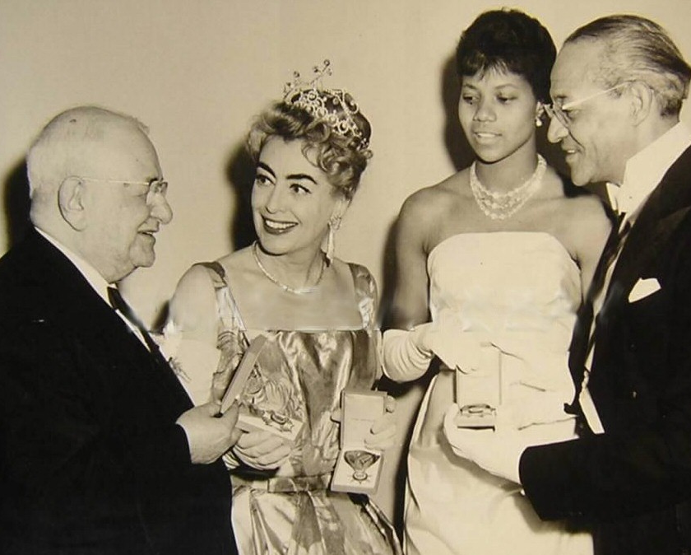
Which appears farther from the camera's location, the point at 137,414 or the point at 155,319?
the point at 155,319

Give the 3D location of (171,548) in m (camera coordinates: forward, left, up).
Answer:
(1.85, 0.35, -0.55)

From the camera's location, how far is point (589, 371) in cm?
183

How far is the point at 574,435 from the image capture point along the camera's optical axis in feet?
6.15

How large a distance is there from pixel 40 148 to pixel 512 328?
103 centimetres

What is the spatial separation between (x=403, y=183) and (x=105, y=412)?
0.91 meters

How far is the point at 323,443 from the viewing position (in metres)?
2.00

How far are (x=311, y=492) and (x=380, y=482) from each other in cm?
28

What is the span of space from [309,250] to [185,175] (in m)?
0.43

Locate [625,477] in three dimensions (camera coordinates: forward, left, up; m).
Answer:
(1.71, -0.53, -0.38)

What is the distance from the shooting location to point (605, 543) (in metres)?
1.83

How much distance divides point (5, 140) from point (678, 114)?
152cm

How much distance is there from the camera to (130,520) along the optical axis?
1.81m

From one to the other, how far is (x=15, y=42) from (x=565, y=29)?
4.21 feet

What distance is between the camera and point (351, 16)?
2.19m

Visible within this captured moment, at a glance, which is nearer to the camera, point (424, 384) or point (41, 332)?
point (41, 332)

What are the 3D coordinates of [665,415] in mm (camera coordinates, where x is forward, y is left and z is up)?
(1686, -595, -256)

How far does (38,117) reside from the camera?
221 cm

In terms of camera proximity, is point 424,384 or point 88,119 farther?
point 424,384

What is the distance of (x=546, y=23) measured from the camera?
210cm

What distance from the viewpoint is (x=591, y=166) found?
1.87 m
